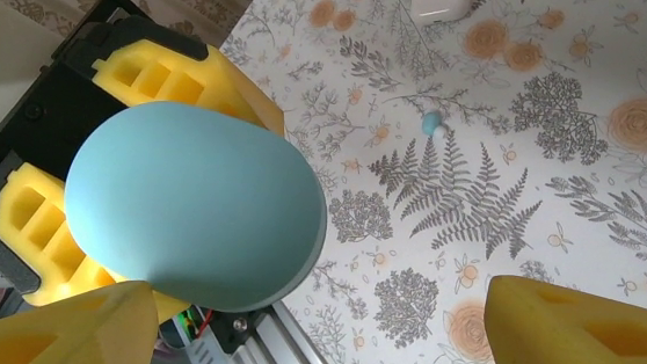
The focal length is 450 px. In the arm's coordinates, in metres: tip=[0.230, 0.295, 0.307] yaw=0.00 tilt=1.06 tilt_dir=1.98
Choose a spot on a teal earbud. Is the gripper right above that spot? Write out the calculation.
Teal earbud: at (431, 123)
Where the gripper would land: (321, 299)
Offset right in the image ≈ -0.065 m (measured in the arm's xy plane; from this camera angle, the point appears right of the landing spot)
Offset up in the image ≈ 0.183 m
Image right, in the arm's axes = (cos(yaw), sin(yaw)) = (cos(0.00), sin(0.00)) = (1.000, 0.000)
Image up, in the arm's axes = (-sin(yaw), cos(yaw)) = (0.000, 1.000)
Move = offset right × image right + offset up × image up = -0.065 × (1.000, 0.000) + 0.183 × (0.000, 1.000) = (-0.065, 0.183) m
Goal = tip + move = (0.230, 0.295) + (-0.065, 0.183) = (0.165, 0.478) m
Length of the move = √((-0.065)² + 0.183²) = 0.194 m
Lined up (within 0.02 m)? 0.194 ≥ 0.02, so no
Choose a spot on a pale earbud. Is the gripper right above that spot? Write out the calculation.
Pale earbud: at (442, 0)
Where the gripper would land: (321, 299)
Offset right in the image ≈ -0.031 m (measured in the arm's xy plane; from this camera angle, the point appears right of the landing spot)
Offset up in the image ≈ 0.302 m
Image right, in the arm's axes = (cos(yaw), sin(yaw)) = (cos(0.00), sin(0.00)) = (1.000, 0.000)
Image up, in the arm's axes = (-sin(yaw), cos(yaw)) = (0.000, 1.000)
Move = offset right × image right + offset up × image up = -0.031 × (1.000, 0.000) + 0.302 × (0.000, 1.000) = (-0.031, 0.302) m
Goal = tip + move = (0.230, 0.295) + (-0.031, 0.302) = (0.199, 0.597) m
Length of the move = √((-0.031)² + 0.302²) = 0.304 m
Lined up (within 0.02 m)? 0.304 ≥ 0.02, so no
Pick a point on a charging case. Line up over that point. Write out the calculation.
Charging case: at (196, 203)
Where the gripper would land: (321, 299)
Offset right in the image ≈ -0.014 m
Offset up in the image ≈ 0.017 m
Image right, in the arm's axes = (cos(yaw), sin(yaw)) = (cos(0.00), sin(0.00)) = (1.000, 0.000)
Image up, in the arm's axes = (-sin(yaw), cos(yaw)) = (0.000, 1.000)
Move = offset right × image right + offset up × image up = -0.014 × (1.000, 0.000) + 0.017 × (0.000, 1.000) = (-0.014, 0.017) m
Goal = tip + move = (0.230, 0.295) + (-0.014, 0.017) = (0.216, 0.312) m
Length of the move = √((-0.014)² + 0.017²) = 0.022 m
Lined up before moving (within 0.02 m)? 0.022 ≥ 0.02, so no
